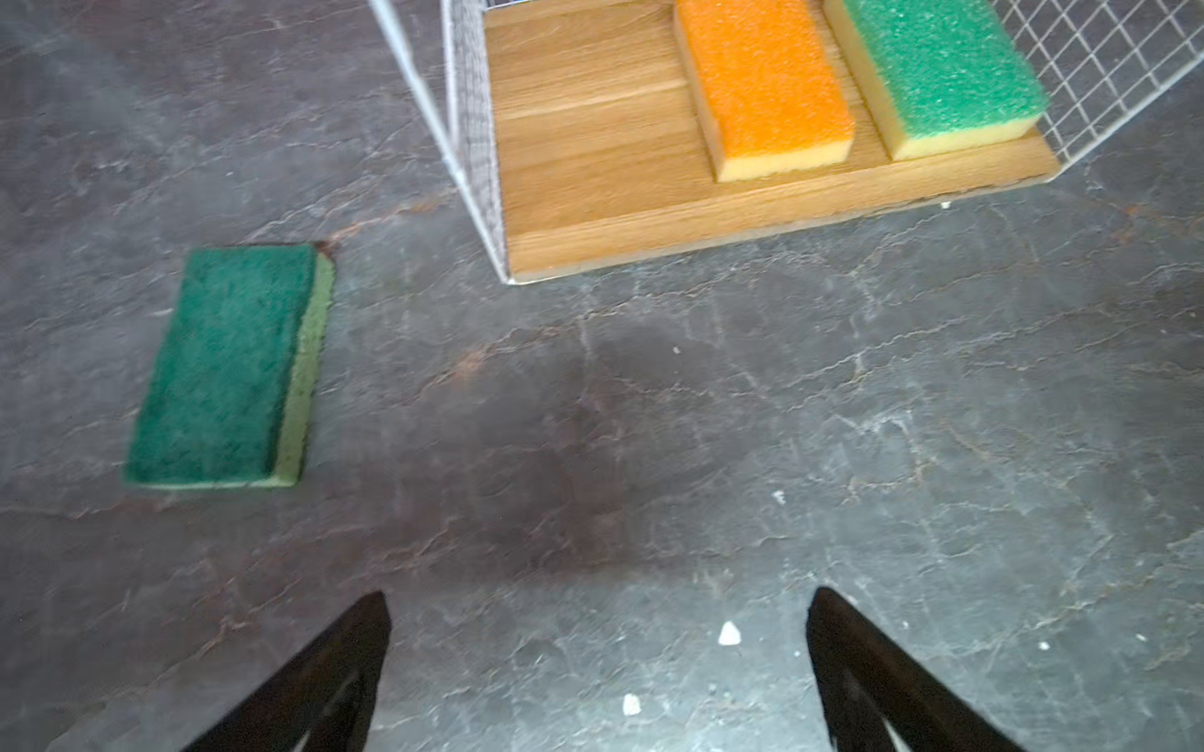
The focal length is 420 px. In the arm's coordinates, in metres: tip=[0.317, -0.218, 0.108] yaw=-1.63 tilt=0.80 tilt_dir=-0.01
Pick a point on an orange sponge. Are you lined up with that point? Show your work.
Orange sponge: at (775, 118)
Where the gripper would land if lowered straight down: (604, 575)
Gap right in the image ≈ 0.089 m
Gap up in the image ≈ 0.200 m
Image right, in the arm's axes = (cos(yaw), sin(yaw)) = (cos(-1.63), sin(-1.63)) = (-0.059, -0.998)
Image up, in the arm's axes = (-sin(yaw), cos(yaw)) = (0.998, -0.059)
Move = gap right × image right + gap up × image up = 0.089 × (-0.059, -0.998) + 0.200 × (0.998, -0.059) = (0.194, -0.101) m
New position = tip + move = (0.317, -0.218) + (0.194, -0.101) = (0.511, -0.319) m
Distance to move = √(0.194² + (-0.101)²) = 0.219 m
Lined up (within 0.02 m)? 0.219 ≥ 0.02, so no
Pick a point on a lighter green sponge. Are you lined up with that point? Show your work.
Lighter green sponge: at (950, 87)
Where the gripper would land if lowered straight down: (604, 575)
Gap right in the image ≈ 0.179 m
Gap up in the image ≈ 0.214 m
Image right, in the arm's axes = (cos(yaw), sin(yaw)) = (cos(-1.63), sin(-1.63)) = (-0.059, -0.998)
Image up, in the arm's axes = (-sin(yaw), cos(yaw)) = (0.998, -0.059)
Move = gap right × image right + gap up × image up = 0.179 × (-0.059, -0.998) + 0.214 × (0.998, -0.059) = (0.203, -0.191) m
New position = tip + move = (0.317, -0.218) + (0.203, -0.191) = (0.520, -0.409) m
Distance to move = √(0.203² + (-0.191)²) = 0.279 m
Lined up (within 0.02 m)? 0.279 ≥ 0.02, so no
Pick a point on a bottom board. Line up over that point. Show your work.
Bottom board: at (612, 194)
Where the gripper would land if lowered straight down: (604, 575)
Gap right in the image ≈ 0.006 m
Gap up in the image ≈ 0.178 m
Image right, in the arm's axes = (cos(yaw), sin(yaw)) = (cos(-1.63), sin(-1.63)) = (-0.059, -0.998)
Image up, in the arm's axes = (-sin(yaw), cos(yaw)) = (0.998, -0.059)
Move = gap right × image right + gap up × image up = 0.006 × (-0.059, -0.998) + 0.178 × (0.998, -0.059) = (0.177, -0.016) m
New position = tip + move = (0.317, -0.218) + (0.177, -0.016) = (0.494, -0.234) m
Distance to move = √(0.177² + (-0.016)²) = 0.178 m
Lined up before moving (within 0.02 m)? 0.178 ≥ 0.02, so no
